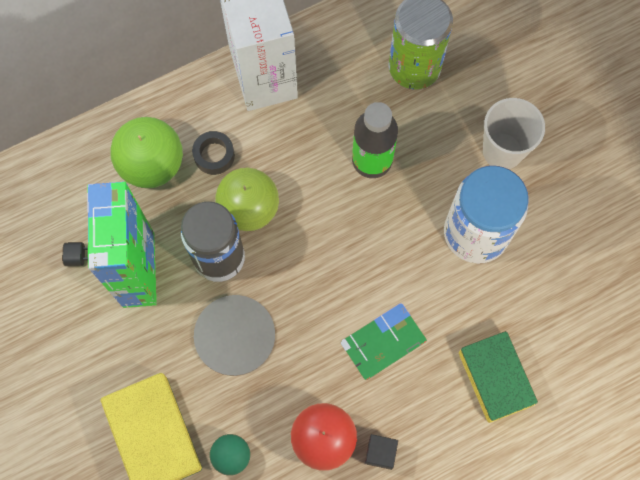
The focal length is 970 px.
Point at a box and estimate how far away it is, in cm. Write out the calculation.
Pixel: (261, 50)
Opposite edges: (232, 56), (294, 43)
Size in pixels = sqrt((294 - 232)^2 + (56 - 43)^2) = 63 px
Physical size ≈ 7.3 cm
Distance from the camera = focal length * physical size / size in pixels = 970 * 7.3 / 63 = 112.4 cm
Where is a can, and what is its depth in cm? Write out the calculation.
Pixel: (419, 42)
Opposite edges: (392, 40), (446, 47)
Size in pixels = sqrt((446 - 392)^2 + (47 - 40)^2) = 54 px
Physical size ≈ 6.2 cm
Distance from the camera = focal length * physical size / size in pixels = 970 * 6.2 / 54 = 111.4 cm
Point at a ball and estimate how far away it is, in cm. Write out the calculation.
Pixel: (229, 454)
Opposite edges: (210, 455), (249, 455)
Size in pixels = 249 - 210 = 39 px
Physical size ≈ 4.2 cm
Distance from the camera = focal length * physical size / size in pixels = 970 * 4.2 / 39 = 104.5 cm
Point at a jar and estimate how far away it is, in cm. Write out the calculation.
Pixel: (213, 241)
Opposite edges: (187, 251), (238, 231)
Size in pixels = sqrt((238 - 187)^2 + (251 - 231)^2) = 55 px
Physical size ≈ 5.9 cm
Distance from the camera = focal length * physical size / size in pixels = 970 * 5.9 / 55 = 104.1 cm
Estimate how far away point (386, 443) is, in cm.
105.5
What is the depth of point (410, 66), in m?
1.151
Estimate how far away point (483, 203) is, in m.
1.030
